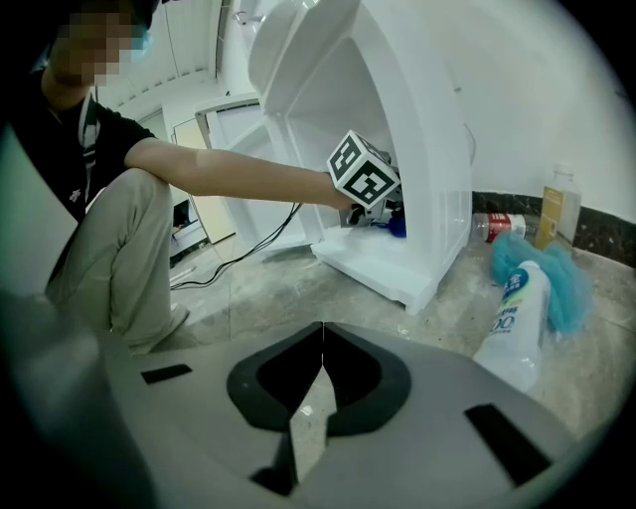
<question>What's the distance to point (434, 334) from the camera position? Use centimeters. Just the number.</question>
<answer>14.7</answer>
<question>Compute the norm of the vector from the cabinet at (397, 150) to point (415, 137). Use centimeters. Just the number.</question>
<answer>2.5</answer>
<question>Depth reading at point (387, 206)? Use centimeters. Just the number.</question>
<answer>24.2</answer>
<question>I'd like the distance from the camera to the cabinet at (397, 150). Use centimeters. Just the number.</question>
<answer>13.3</answer>
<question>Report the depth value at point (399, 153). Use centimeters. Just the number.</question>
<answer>13.3</answer>
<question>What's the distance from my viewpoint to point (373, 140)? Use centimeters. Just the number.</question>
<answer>30.0</answer>
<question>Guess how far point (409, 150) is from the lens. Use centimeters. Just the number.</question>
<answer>12.2</answer>
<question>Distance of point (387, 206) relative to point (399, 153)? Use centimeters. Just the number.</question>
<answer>11.7</answer>
